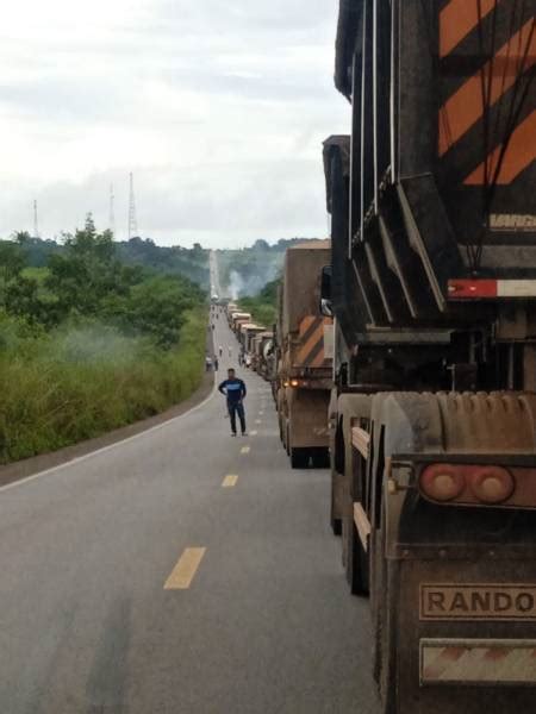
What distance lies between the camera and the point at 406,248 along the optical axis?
6.36 metres

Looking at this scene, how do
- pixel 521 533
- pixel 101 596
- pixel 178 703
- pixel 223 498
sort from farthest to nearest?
pixel 223 498 → pixel 101 596 → pixel 178 703 → pixel 521 533

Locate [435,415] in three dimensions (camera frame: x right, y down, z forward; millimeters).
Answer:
(639, 225, 5457)

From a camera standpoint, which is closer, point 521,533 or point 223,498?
point 521,533

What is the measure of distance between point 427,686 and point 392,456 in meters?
0.85

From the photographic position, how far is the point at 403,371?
9852mm

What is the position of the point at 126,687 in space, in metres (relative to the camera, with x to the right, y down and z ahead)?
(-0.70, 1.64, 7.08)

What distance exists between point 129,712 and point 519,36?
3481 mm

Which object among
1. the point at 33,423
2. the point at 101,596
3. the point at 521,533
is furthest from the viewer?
the point at 33,423

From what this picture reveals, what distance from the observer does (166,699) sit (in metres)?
6.84

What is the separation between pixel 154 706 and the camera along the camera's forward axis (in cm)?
671

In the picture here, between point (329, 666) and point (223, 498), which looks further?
point (223, 498)

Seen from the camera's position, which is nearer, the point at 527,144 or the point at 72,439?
the point at 527,144

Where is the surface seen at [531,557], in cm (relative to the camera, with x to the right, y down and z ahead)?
(98, 74, 529)

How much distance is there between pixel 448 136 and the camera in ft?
19.1

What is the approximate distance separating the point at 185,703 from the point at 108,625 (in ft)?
6.73

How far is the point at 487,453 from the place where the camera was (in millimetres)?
5211

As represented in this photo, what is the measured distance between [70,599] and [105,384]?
31.7 metres

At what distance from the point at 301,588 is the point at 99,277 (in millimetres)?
68345

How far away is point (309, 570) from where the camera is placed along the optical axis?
429 inches

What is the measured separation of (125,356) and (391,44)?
176 ft

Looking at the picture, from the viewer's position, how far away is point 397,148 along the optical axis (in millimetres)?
5898

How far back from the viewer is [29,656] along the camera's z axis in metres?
7.82
